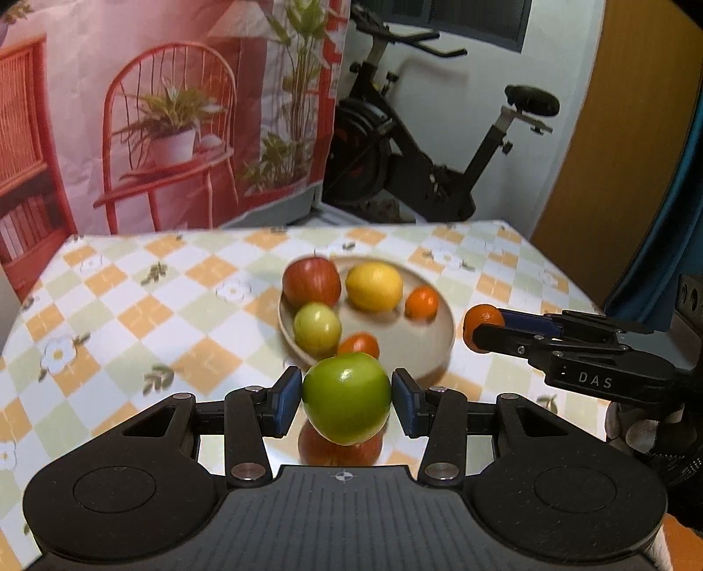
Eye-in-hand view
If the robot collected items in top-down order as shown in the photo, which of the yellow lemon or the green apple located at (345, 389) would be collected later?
the green apple
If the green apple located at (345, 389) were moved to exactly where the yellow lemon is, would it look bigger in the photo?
no
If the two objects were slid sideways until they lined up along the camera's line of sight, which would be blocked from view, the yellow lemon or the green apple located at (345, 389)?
the yellow lemon
